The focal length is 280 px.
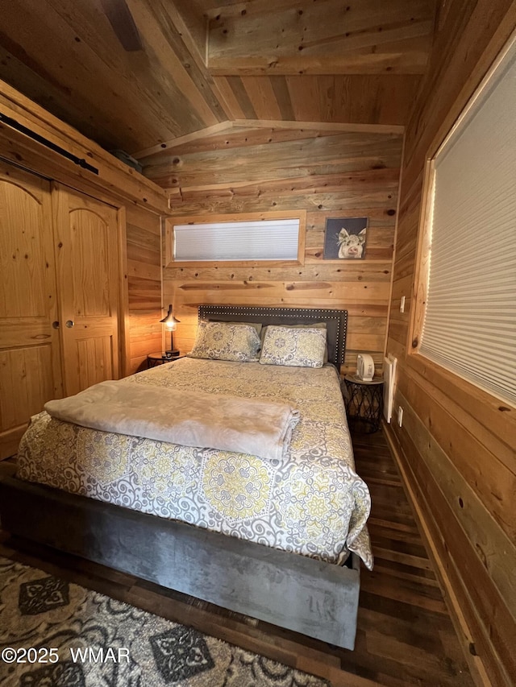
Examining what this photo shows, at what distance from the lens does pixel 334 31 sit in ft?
6.05

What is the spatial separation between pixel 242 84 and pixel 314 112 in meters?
0.67

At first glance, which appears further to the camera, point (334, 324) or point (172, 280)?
point (172, 280)

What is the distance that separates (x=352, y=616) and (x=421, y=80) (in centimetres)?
313

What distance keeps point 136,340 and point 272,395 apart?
205 centimetres

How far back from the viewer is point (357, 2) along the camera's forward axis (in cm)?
175

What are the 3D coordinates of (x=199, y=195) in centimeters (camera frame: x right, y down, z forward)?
(-67, -169, 315)

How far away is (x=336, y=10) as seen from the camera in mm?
1793

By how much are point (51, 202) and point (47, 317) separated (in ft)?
2.99

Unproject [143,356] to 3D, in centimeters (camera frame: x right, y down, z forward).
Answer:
(-134, 15, 322)

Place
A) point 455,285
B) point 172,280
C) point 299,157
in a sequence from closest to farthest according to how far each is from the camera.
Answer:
point 455,285 < point 299,157 < point 172,280

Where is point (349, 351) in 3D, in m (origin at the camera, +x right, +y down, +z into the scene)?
(0.96, 0.08, 2.88)

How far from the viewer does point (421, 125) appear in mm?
1990

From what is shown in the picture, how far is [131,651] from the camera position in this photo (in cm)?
92

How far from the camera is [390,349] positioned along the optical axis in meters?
2.59

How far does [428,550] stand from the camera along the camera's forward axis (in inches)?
52.4

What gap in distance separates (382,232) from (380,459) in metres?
2.08

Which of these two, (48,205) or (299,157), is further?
(299,157)

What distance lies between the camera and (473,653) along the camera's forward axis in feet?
3.00

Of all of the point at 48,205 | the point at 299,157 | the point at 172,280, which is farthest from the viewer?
the point at 172,280

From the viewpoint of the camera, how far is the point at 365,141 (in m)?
2.64

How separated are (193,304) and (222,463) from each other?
2.57 meters

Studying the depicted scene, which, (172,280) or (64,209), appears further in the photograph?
(172,280)
